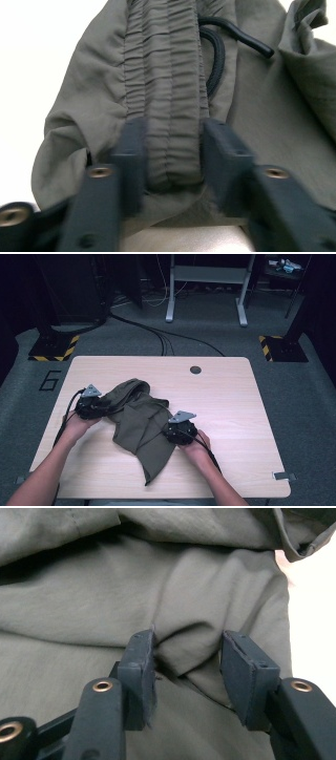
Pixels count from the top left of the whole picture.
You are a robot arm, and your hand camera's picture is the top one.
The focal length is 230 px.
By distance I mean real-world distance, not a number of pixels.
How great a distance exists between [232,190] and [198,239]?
0.176 feet

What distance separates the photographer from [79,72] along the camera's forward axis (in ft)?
0.48

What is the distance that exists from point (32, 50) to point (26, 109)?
0.238ft

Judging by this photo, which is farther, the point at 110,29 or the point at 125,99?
the point at 110,29

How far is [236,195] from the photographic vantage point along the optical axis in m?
0.09

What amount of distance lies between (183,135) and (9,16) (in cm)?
25.2

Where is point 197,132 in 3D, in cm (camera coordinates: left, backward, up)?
(-1.5, -12.2, -0.4)

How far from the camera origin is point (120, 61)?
5.92 inches

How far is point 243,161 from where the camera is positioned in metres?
0.08

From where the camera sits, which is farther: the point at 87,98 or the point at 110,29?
the point at 110,29

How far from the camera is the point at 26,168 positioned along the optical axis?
151 millimetres

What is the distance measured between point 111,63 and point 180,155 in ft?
0.26

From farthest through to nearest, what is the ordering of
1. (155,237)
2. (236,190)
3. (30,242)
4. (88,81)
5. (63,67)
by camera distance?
1. (63,67)
2. (88,81)
3. (155,237)
4. (236,190)
5. (30,242)

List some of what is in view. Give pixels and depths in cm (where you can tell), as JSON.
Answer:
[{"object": "black drawstring", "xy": [218, 50]}, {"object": "gathered elastic waistband", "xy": [170, 79], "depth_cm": 14.0}]

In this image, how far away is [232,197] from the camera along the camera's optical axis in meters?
0.09

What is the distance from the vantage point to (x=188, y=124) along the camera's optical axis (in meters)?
0.12

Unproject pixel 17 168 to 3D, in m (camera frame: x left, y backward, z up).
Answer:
(0.104, -0.151, -0.029)

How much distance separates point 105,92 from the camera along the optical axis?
0.14 meters
